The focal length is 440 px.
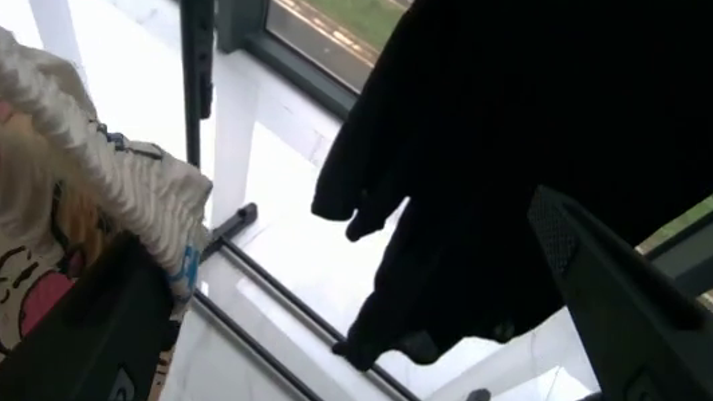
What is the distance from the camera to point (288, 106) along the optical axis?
1.43 metres

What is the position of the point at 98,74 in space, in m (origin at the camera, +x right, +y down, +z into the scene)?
(-0.789, -0.386, 1.276)

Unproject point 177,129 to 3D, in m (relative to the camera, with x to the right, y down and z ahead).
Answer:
(-0.525, -0.209, 1.242)

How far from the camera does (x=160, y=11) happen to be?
1.53 meters

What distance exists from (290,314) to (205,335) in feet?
0.64

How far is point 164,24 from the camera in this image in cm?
149.9

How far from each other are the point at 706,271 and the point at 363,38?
1034mm

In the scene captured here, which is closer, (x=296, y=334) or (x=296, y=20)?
(x=296, y=334)

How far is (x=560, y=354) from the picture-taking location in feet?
3.74

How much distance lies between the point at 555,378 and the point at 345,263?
0.59 metres

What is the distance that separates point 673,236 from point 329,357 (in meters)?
0.91

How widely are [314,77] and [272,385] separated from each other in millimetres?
984

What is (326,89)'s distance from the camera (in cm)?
144.3

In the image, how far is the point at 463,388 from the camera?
1005 mm

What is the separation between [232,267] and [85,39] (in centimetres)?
94.3

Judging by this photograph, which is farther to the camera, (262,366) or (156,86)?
(156,86)

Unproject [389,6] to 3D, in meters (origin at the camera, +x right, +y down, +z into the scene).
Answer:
(0.089, -0.537, 1.212)

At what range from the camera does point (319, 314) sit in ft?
3.34

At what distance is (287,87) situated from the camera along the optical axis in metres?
1.49

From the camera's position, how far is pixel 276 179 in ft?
4.06
